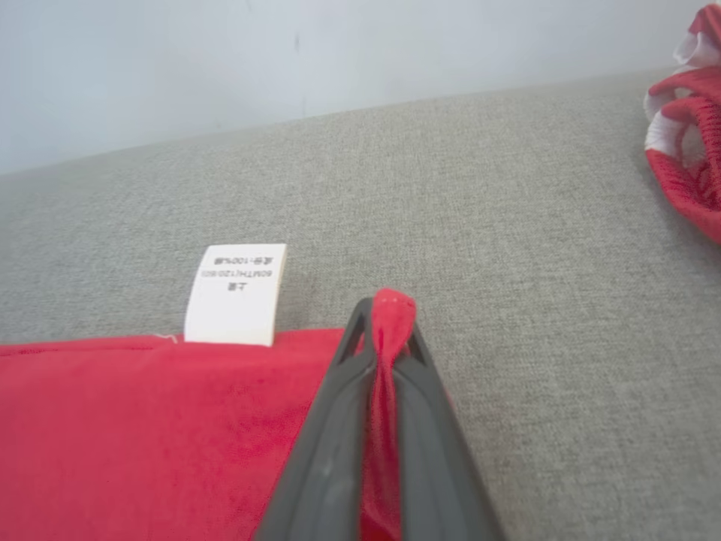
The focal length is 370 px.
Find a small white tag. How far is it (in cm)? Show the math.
Location: (230, 316)
Edges: (192, 287), (277, 297)
Size in pixels = √((277 - 192)² + (297 - 287)²) = 86 px
Real size ≈ 2.4 cm
Depth = focal length × real size / size in pixels = 370 × 2.4 / 86 = 10.3 cm
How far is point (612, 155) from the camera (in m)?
0.16
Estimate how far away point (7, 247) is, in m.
0.15
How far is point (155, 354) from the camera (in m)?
0.11
